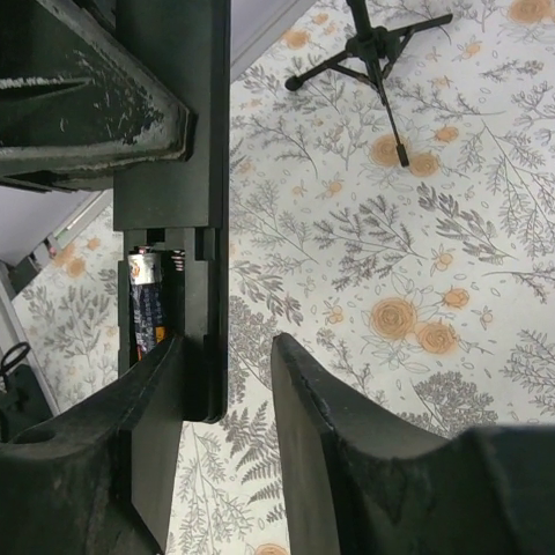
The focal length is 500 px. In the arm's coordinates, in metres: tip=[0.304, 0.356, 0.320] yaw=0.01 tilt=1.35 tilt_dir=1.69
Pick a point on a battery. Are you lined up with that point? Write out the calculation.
Battery: pixel (145, 263)
Where the gripper would land, going straight down: (227, 344)
Gap right in the picture ≈ -0.015 m
Gap up in the picture ≈ 0.020 m
Picture right, in the arm's axes = (cos(yaw), sin(yaw)) = (cos(0.01), sin(0.01)) = (1.000, 0.010)
Picture up, in the arm's axes = (-sin(yaw), cos(yaw)) = (-0.010, 1.000)
Move = gap right * picture right + gap up * picture up = -0.015 * (1.000, 0.010) + 0.020 * (-0.010, 1.000) = (-0.015, 0.020) m
Goal = tip + move = (0.304, 0.356) + (-0.015, 0.020) = (0.289, 0.376) m
Distance to move = sqrt((-0.015)^2 + 0.020^2) = 0.025 m
Lined up (within 0.02 m)? 0.025 >= 0.02, so no
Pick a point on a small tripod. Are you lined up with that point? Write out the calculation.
Small tripod: pixel (377, 43)
Where the gripper would land, going straight down: (227, 344)
Gap right in the picture ≈ 0.047 m
Gap up in the picture ≈ 0.375 m
Picture right, in the arm's axes = (cos(yaw), sin(yaw)) = (cos(0.01), sin(0.01)) = (1.000, 0.010)
Picture up, in the arm's axes = (-sin(yaw), cos(yaw)) = (-0.010, 1.000)
Move = gap right * picture right + gap up * picture up = 0.047 * (1.000, 0.010) + 0.375 * (-0.010, 1.000) = (0.043, 0.375) m
Goal = tip + move = (0.304, 0.356) + (0.043, 0.375) = (0.347, 0.731) m
Distance to move = sqrt(0.043^2 + 0.375^2) = 0.377 m
Lined up (within 0.02 m)? 0.377 >= 0.02, so no
